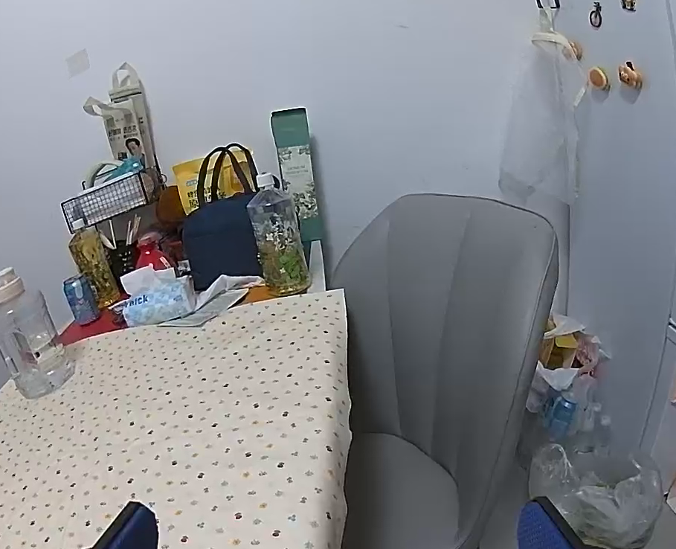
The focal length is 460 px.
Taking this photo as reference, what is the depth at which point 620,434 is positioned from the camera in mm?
1037

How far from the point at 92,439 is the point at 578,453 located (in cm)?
113.0

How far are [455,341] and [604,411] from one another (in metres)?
0.751

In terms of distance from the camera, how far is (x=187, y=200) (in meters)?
1.067

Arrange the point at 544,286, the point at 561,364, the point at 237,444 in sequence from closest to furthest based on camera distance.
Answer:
the point at 237,444 < the point at 544,286 < the point at 561,364

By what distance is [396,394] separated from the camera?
0.854 metres

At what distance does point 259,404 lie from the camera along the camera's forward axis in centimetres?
54.1

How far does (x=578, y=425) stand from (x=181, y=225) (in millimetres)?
1185

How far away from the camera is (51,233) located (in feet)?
4.057

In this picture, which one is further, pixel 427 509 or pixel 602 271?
pixel 602 271

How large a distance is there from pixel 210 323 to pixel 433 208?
1.470 ft

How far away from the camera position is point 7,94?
3.533 ft

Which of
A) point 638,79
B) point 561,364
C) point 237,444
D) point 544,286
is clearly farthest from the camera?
point 561,364

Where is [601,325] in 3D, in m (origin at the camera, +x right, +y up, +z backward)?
(0.742, -0.111, -1.134)

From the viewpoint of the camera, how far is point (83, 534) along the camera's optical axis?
362 mm

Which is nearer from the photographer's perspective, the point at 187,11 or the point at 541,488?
the point at 541,488

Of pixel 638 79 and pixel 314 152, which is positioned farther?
pixel 314 152

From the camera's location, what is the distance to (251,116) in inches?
45.89

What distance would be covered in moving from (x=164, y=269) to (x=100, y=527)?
63.9 cm

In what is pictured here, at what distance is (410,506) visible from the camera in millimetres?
690

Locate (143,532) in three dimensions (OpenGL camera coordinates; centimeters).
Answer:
(-4.7, -5.9, -8.9)

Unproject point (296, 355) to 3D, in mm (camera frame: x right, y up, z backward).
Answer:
(-59, -114, -643)

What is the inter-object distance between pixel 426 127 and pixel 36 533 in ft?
3.972
